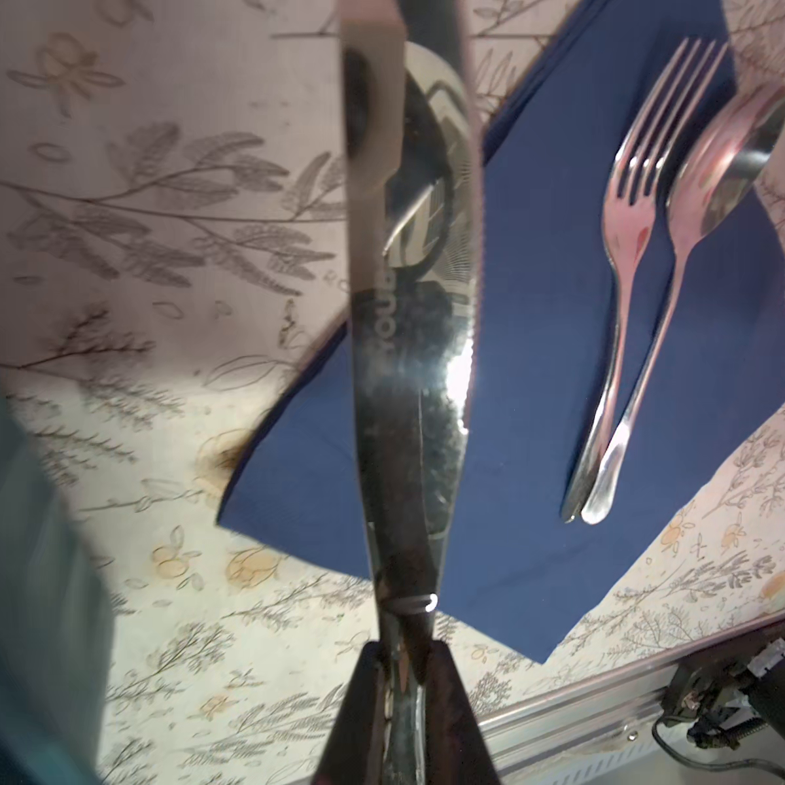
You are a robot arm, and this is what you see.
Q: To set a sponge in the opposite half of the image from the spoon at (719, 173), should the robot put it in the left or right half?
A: left
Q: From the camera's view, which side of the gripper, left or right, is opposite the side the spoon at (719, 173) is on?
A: left
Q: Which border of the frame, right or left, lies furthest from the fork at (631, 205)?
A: left
